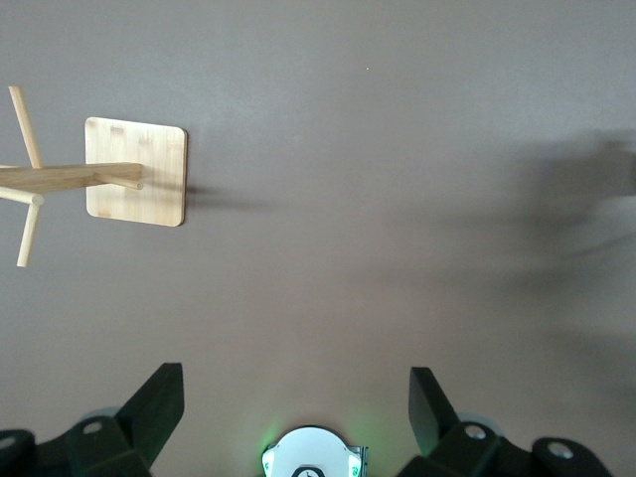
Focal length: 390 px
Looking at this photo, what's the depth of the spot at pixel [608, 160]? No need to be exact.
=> Approximately 60 cm
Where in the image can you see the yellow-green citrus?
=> I can't spot any yellow-green citrus.
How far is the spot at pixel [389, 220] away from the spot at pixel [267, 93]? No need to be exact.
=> Approximately 28 cm
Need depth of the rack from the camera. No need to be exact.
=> Approximately 60 cm
